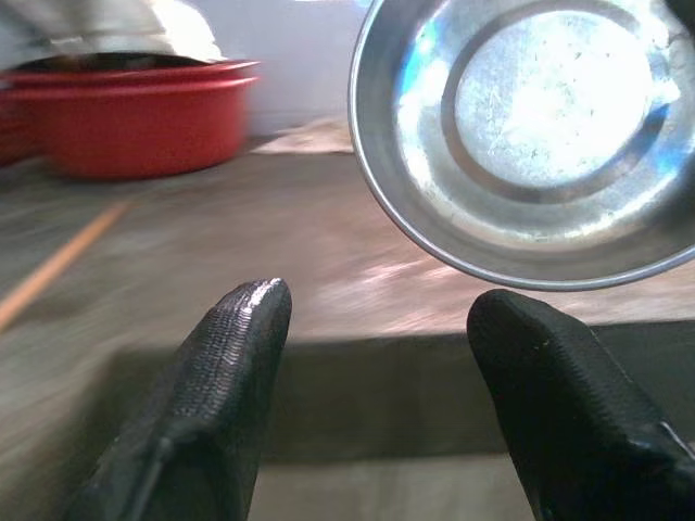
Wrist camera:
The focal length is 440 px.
[request] What depth does the camera see the spot at pixel <134, 254> at? A rough figure will do.
[reply] ~28 centimeters.
[request] What depth does the camera see the spot at pixel <660, 83> at? A rough figure will do.
[reply] ~14 centimeters.
[request] What depth does the camera see the spot at pixel <354, 224> at? A rough figure will do.
[reply] ~33 centimeters.
[request] What depth does the camera see the spot at pixel <527, 154> at? A rough figure will do.
[reply] ~16 centimeters.
[request] What depth does the camera see the spot at pixel <607, 156> at? A rough figure will do.
[reply] ~15 centimeters.
[request] What depth does the camera see the spot at pixel <23, 262> at? A rough figure will do.
[reply] ~28 centimeters.
[request] distance from camera to the spot at pixel <546, 105>? A rough figure will do.
[reply] ~16 centimeters.
[request] Roughly how far is the spot at pixel <23, 262> from the spot at pixel <546, 105> in the actual scene? A rough figure will do.
[reply] ~31 centimeters.
